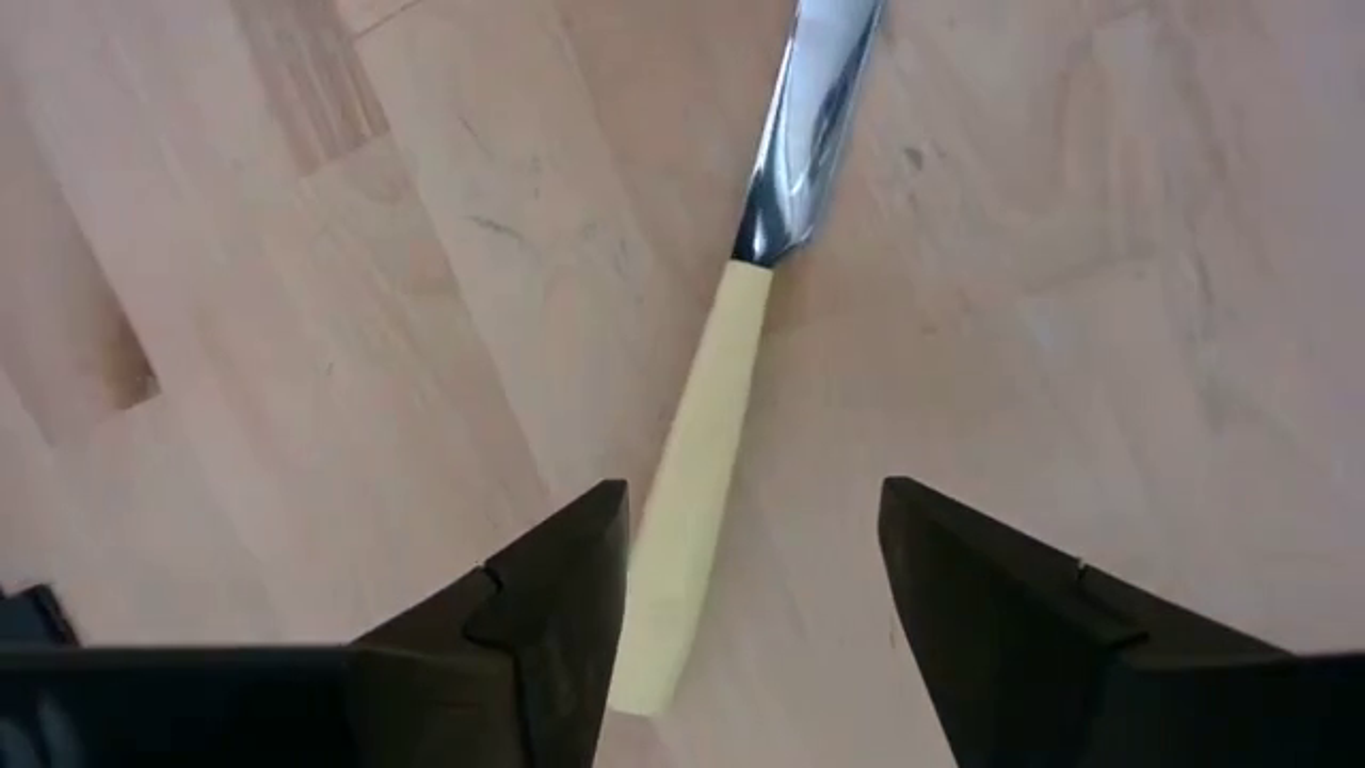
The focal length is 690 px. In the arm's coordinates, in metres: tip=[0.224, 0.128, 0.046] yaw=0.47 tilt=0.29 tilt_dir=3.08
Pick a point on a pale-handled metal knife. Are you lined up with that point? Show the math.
Pale-handled metal knife: pixel (704, 446)
Going straight down, the gripper lands at: (785, 426)
Error right in the image ≈ -0.015 m
Error up in the image ≈ -0.003 m
Image right, in the arm's axes = (cos(yaw), sin(yaw)) = (cos(0.47), sin(0.47)) = (0.892, 0.453)
Image up, in the arm's axes = (-sin(yaw), cos(yaw)) = (-0.453, 0.892)
Move = error right × image right + error up × image up = -0.015 × (0.892, 0.453) + (-0.003) × (-0.453, 0.892) = (-0.012, -0.009) m
Goal = tip + move = (0.224, 0.128) + (-0.012, -0.009) = (0.212, 0.119) m
Distance to move = √((-0.012)² + (-0.009)²) = 0.015 m
Lined up (within 0.02 m)? 0.015 < 0.02, so yes
